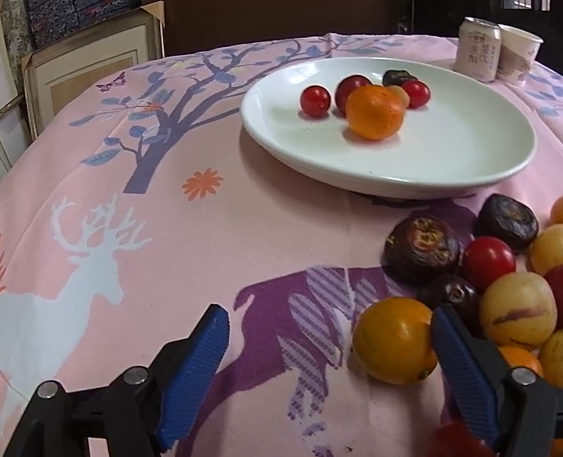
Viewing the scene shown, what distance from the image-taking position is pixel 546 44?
2.786ft

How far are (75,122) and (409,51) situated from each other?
51.8cm

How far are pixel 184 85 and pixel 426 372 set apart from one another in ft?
1.377

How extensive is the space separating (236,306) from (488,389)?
0.420ft

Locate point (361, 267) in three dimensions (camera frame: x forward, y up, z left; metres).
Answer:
(0.176, -0.021, -0.043)

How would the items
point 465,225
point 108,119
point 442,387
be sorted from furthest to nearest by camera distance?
1. point 108,119
2. point 465,225
3. point 442,387

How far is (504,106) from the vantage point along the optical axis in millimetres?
251

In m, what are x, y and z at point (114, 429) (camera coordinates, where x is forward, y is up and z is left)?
(0.056, -0.043, 0.039)

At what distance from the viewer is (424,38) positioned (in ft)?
1.711

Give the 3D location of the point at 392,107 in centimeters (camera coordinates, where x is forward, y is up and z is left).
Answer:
(22.9, 9.2, -8.2)

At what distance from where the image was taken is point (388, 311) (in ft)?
0.398

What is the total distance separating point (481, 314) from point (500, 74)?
43.2 centimetres

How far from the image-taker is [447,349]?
0.305ft

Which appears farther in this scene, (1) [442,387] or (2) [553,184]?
(2) [553,184]

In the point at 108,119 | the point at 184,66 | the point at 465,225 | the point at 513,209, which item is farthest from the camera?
the point at 184,66

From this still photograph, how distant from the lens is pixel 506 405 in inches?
2.22

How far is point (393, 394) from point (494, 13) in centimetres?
128.9

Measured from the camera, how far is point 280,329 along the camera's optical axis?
155 mm

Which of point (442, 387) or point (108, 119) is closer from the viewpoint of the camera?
point (442, 387)

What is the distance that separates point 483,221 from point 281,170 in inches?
5.74

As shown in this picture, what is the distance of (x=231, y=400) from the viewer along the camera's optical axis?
0.432 feet

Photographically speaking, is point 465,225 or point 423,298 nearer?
point 423,298

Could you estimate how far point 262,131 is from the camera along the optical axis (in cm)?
22.6
